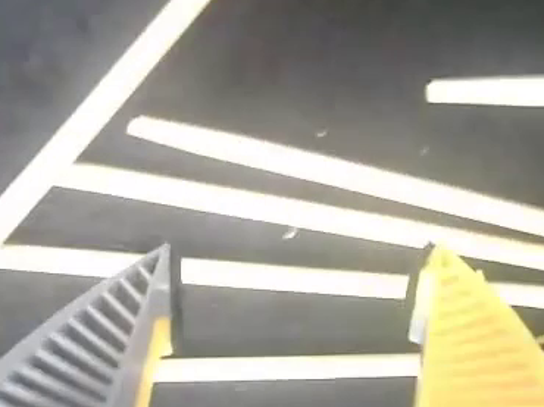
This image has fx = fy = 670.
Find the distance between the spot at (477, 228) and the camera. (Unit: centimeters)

The camera is 16.2 centimeters from the spot at (477, 228).

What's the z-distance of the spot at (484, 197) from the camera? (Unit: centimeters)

It's roughly 15.9 centimeters from the lens.

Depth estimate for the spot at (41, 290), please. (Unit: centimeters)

Depth: 16.6 centimeters.

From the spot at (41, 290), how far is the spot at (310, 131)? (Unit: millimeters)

About 78 millimeters.

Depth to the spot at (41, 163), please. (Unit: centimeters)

Close to 15.3 centimeters.

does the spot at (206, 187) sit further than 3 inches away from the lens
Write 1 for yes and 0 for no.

1

